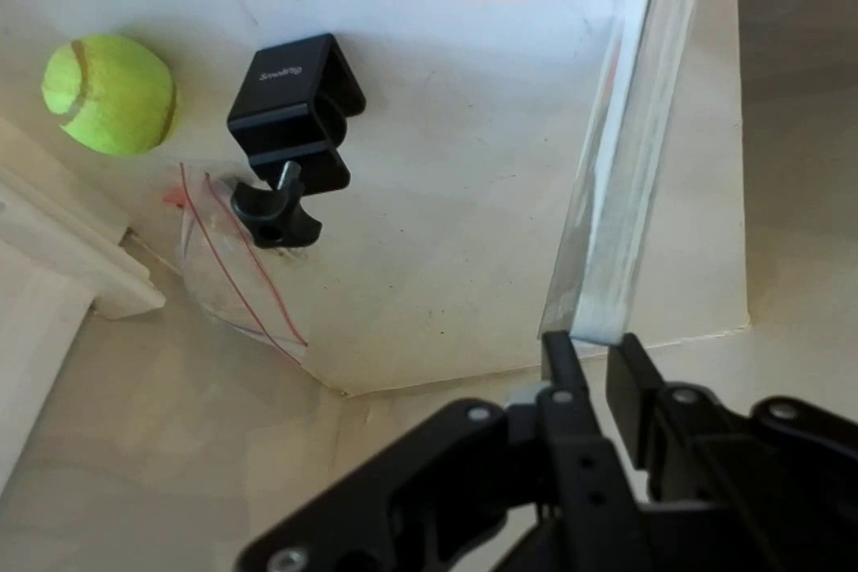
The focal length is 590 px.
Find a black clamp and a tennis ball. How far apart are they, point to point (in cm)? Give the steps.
Black clamp: pixel (298, 99), depth ≈ 30.1 cm
Tennis ball: pixel (107, 83), depth ≈ 31.5 cm
Difference across the image ≈ 10.7 cm
Depth difference = 31.5 - 30.1 = 1.4 cm
Total distance = √(difference across the image² + depth difference²) = √(10.7² + 1.4²) = 10.8 cm
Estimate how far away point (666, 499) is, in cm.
12.5
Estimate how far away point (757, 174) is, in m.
0.702
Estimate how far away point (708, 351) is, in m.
0.603
